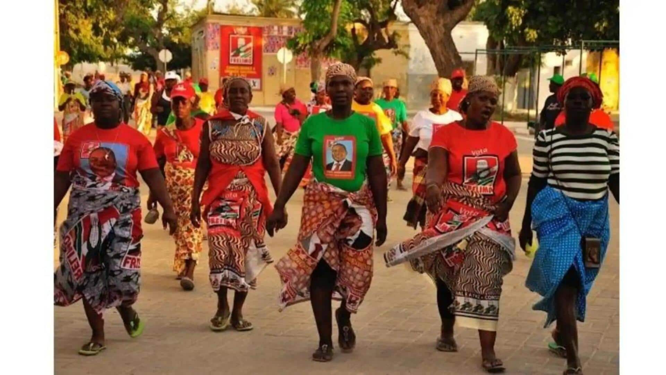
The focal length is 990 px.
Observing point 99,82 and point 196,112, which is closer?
point 99,82

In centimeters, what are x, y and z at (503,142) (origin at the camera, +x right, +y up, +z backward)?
(100, 27, -583)

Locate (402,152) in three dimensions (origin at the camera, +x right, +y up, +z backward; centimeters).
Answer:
(66, 33, -949)

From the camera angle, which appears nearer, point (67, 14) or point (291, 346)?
point (291, 346)

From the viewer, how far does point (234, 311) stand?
684cm

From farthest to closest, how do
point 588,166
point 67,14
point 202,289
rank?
1. point 67,14
2. point 202,289
3. point 588,166

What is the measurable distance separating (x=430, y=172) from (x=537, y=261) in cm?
80

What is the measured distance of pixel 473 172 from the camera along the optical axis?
228 inches

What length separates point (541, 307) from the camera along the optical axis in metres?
5.94

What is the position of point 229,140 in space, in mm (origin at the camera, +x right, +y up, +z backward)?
(-703, 316, -6723)

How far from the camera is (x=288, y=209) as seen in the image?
13.2 meters

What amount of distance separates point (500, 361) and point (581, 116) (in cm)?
148

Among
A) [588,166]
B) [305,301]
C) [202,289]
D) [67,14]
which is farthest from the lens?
[67,14]

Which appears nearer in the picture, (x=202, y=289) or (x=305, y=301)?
(x=305, y=301)

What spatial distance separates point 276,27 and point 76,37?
1532cm

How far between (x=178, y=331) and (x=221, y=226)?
77 cm

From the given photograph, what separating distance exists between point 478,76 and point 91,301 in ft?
9.00

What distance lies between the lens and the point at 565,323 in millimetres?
5586

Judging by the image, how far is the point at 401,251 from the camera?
6.00m

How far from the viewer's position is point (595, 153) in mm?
5535

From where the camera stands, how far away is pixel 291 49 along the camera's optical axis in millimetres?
47438

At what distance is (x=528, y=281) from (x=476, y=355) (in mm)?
632

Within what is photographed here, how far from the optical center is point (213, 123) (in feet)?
22.2
